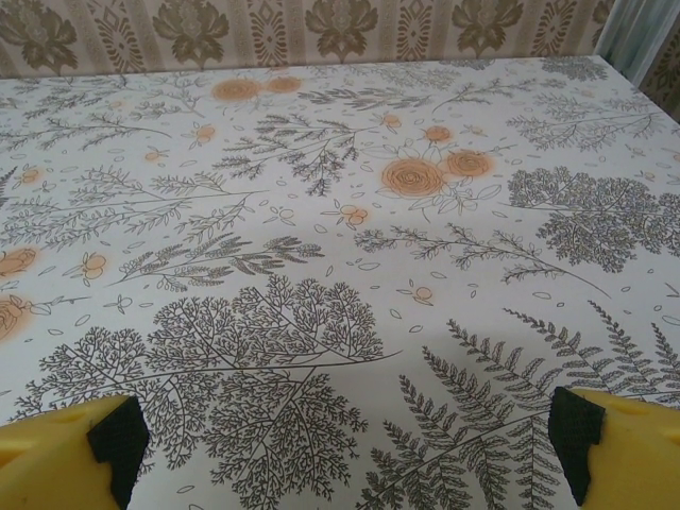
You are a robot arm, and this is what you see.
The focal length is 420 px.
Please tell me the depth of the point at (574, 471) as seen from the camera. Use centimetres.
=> Roughly 8.6 centimetres from the viewpoint.
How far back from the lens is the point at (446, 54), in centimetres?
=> I'd estimate 42.3 centimetres.
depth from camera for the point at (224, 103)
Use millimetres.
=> Maybe 335 millimetres.
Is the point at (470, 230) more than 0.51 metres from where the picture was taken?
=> No
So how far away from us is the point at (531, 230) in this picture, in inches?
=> Around 9.4 inches.
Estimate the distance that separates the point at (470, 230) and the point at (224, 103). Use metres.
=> Looks like 0.223 metres.
